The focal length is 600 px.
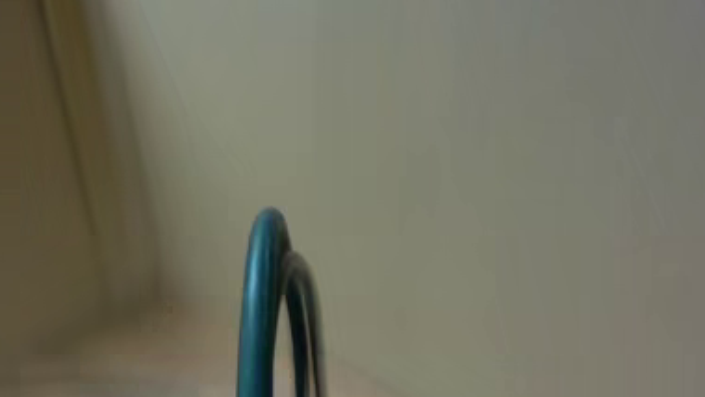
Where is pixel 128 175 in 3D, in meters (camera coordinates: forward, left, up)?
(1.013, 0.392, 0.041)

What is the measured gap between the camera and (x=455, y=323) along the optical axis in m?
0.708

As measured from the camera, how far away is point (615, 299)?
58.1 centimetres

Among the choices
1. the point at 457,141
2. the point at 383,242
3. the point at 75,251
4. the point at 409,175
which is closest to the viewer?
the point at 457,141

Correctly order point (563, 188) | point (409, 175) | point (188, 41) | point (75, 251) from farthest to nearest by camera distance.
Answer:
point (75, 251)
point (188, 41)
point (409, 175)
point (563, 188)

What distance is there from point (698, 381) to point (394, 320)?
317 millimetres

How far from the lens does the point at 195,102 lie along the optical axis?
0.859m

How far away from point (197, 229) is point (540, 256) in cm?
57.2

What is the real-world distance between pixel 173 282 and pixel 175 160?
0.775 ft

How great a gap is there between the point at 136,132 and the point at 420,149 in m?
0.553

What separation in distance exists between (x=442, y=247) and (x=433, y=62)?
20.1 cm

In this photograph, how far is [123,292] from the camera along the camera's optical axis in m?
1.019

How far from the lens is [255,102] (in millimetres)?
779

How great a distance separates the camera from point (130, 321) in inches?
37.16

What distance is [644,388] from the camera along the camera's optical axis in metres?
0.596

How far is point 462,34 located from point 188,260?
0.656m

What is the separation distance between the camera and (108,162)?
0.975 m

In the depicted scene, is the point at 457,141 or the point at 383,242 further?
the point at 383,242

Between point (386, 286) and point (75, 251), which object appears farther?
point (75, 251)

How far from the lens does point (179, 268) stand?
106.4 centimetres

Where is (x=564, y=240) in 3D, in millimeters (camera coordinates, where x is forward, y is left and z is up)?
(590, -191, -39)

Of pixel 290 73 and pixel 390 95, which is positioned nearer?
pixel 390 95

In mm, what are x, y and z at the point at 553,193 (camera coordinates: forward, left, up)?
(579, -178, 4)
